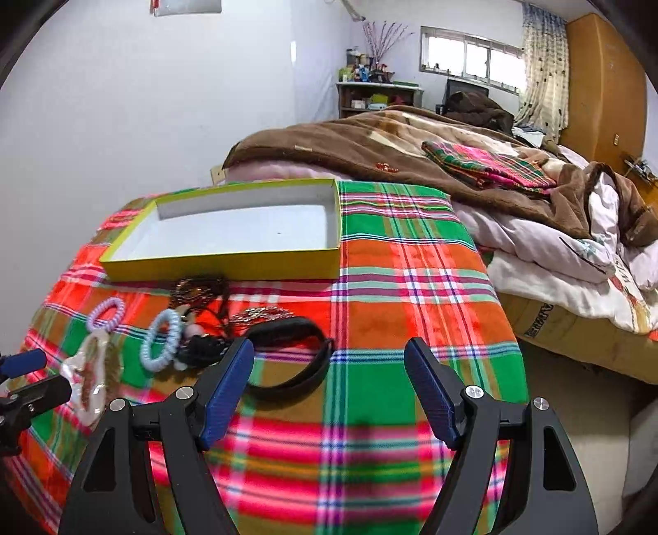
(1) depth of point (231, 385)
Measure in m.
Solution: 0.085 m
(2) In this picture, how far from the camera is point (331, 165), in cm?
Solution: 47.0 cm
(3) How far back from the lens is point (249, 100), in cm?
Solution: 112.3 cm
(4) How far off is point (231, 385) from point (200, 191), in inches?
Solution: 12.4 in
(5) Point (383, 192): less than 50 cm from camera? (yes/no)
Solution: yes
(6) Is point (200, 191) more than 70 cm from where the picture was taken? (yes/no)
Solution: no
